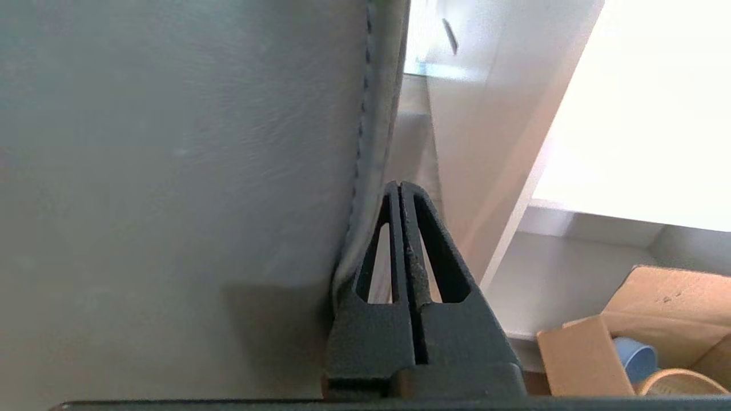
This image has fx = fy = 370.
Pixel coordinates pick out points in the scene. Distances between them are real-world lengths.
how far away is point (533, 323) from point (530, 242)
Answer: My estimate is 15.5 cm.
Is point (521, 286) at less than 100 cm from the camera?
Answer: yes
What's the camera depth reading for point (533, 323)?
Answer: It's 61.0 cm away.
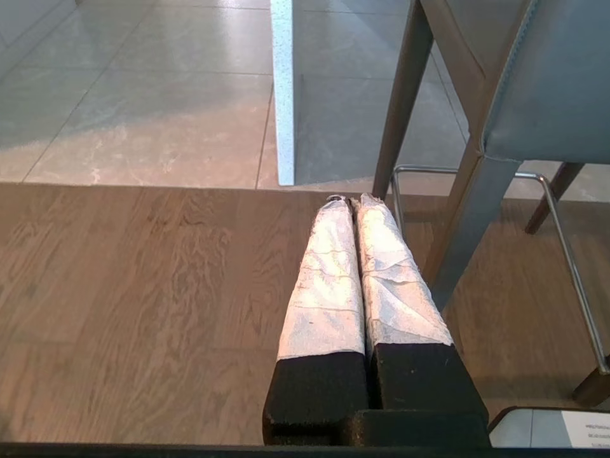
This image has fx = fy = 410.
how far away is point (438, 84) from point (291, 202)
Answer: My estimate is 78.0 cm.
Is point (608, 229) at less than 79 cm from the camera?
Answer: no
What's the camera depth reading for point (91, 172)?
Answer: It's 109.9 cm away.
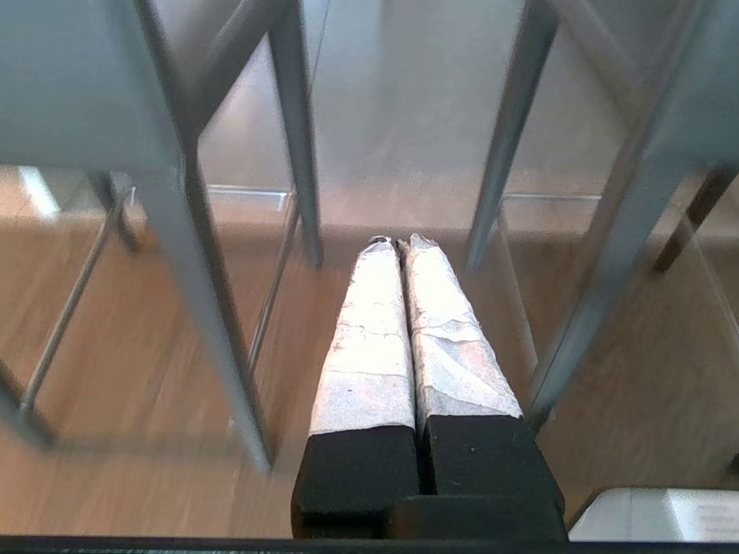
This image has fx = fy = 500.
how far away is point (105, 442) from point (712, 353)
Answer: My estimate is 102.7 cm.
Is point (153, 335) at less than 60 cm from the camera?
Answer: no
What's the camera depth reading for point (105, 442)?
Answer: It's 75.5 cm away.
